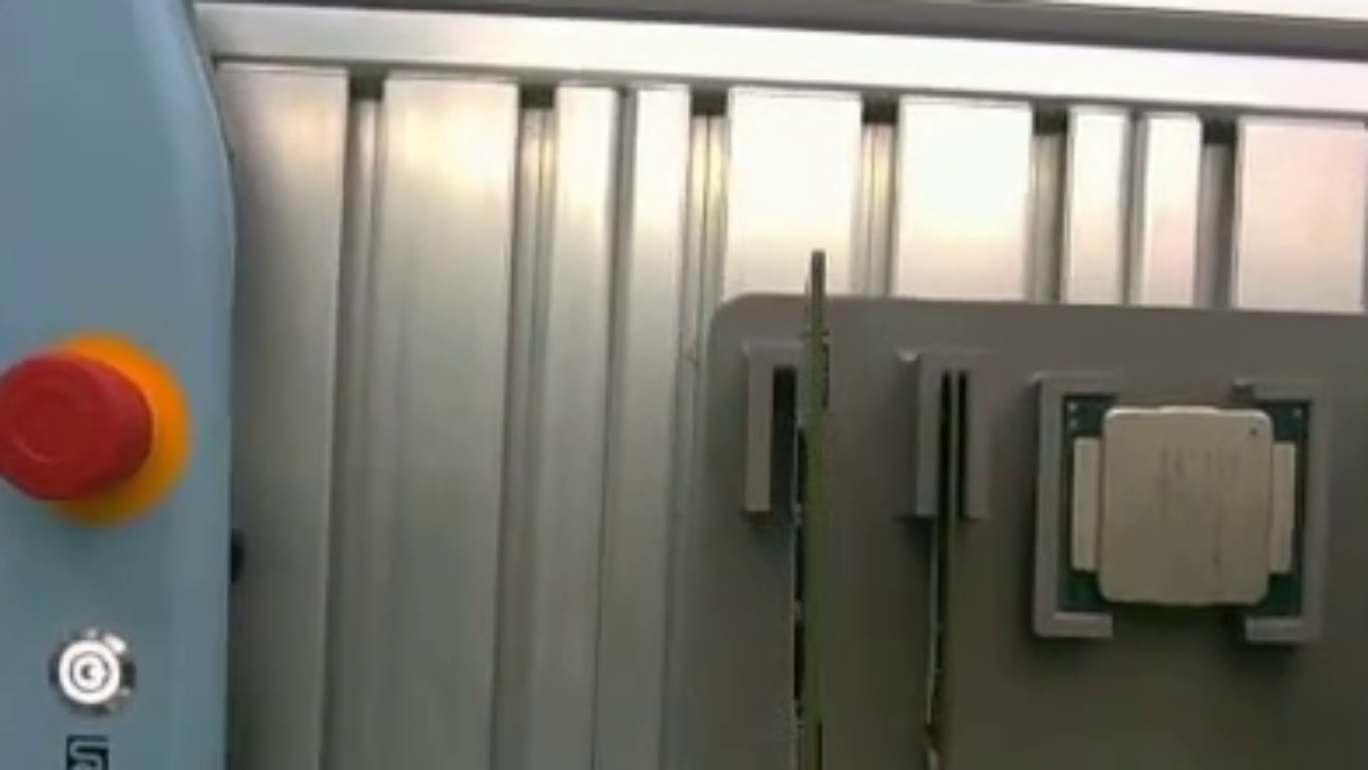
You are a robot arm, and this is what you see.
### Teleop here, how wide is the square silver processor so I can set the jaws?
around 1.5 inches

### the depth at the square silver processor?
around 11.9 inches

